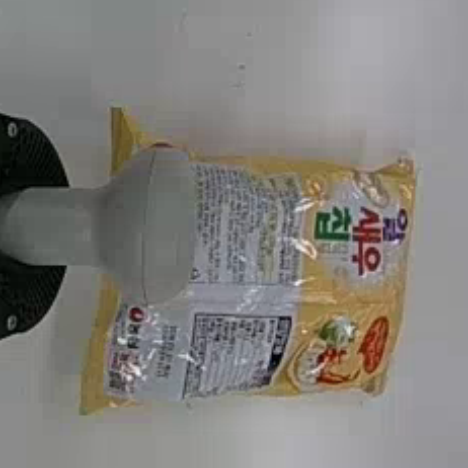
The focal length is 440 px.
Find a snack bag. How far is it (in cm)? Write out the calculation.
Pixel: (278, 327)
Edge pixels: (245, 391), (251, 158)
Apparent size = √((251 - 245)² + (391 - 158)²) = 233 px
Real size ≈ 15.1 cm
Distance = focal length · real size / apparent size = 440 · 15.1 / 233 = 28.5 cm
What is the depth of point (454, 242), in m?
0.412
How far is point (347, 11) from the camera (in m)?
0.353
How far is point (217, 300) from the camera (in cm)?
25.9
